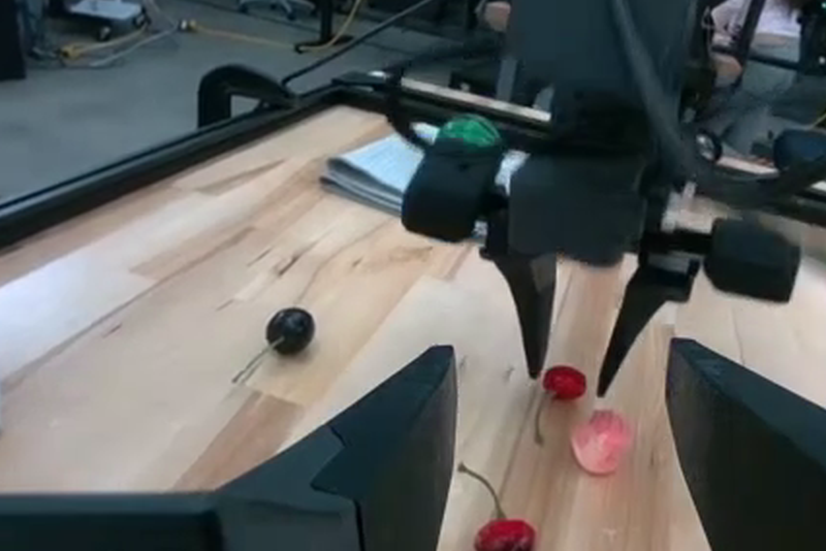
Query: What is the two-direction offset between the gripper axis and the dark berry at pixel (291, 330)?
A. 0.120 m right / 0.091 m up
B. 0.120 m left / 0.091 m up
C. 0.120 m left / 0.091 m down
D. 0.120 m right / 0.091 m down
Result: C
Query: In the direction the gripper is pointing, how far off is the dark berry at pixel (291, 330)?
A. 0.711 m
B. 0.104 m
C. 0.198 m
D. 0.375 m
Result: C
